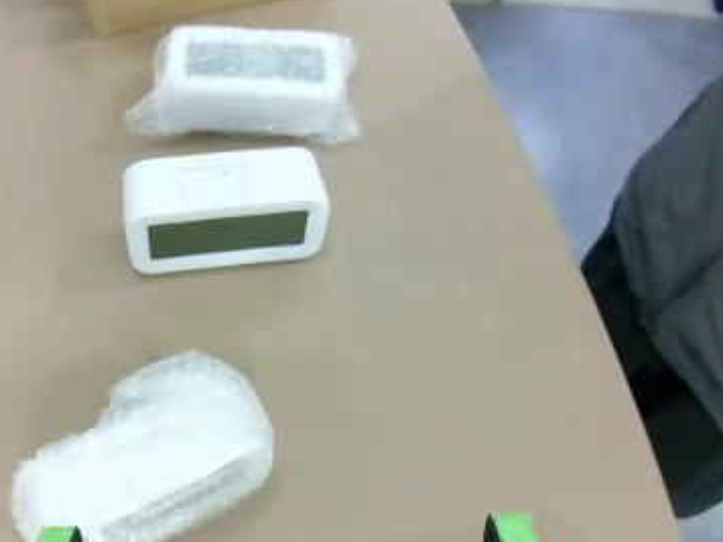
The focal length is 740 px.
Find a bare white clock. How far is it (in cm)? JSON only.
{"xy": [226, 212], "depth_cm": 47.2}
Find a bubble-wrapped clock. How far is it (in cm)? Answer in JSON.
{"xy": [242, 80], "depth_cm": 54.4}
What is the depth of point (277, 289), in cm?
52.5
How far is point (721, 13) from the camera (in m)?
2.299
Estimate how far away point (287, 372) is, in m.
0.496
